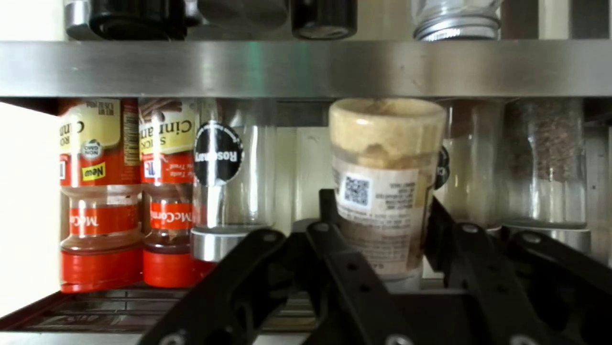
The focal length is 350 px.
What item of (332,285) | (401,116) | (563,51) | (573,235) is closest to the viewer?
(332,285)

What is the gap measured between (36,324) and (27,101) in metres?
0.110

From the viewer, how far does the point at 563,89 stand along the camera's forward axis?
14.9 cm

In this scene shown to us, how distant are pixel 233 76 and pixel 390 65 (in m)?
0.068

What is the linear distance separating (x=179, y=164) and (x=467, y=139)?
0.159 metres

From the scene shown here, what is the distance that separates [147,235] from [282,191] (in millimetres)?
87

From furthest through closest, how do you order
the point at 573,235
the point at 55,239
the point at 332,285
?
the point at 55,239 > the point at 573,235 > the point at 332,285

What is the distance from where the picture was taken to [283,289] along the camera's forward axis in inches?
4.69

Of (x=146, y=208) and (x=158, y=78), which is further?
(x=146, y=208)

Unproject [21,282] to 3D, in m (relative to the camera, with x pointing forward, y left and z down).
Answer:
(0.222, 0.182, 0.068)

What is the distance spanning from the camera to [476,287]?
0.089 metres

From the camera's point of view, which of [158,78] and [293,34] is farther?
[293,34]

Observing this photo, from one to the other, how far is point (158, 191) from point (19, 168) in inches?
4.09

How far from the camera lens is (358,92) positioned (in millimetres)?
152

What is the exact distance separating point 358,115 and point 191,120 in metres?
0.105

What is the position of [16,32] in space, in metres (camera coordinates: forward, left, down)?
(0.221, 0.184, -0.089)

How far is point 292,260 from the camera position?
11.7 cm

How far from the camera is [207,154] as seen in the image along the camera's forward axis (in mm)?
168

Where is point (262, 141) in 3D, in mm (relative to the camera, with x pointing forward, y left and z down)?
(179, 24, -17)

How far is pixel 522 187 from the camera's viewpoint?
0.660 ft

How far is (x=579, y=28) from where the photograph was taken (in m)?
0.239

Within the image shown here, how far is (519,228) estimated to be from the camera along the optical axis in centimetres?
19.4

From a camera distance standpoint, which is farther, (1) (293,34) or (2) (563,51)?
(1) (293,34)
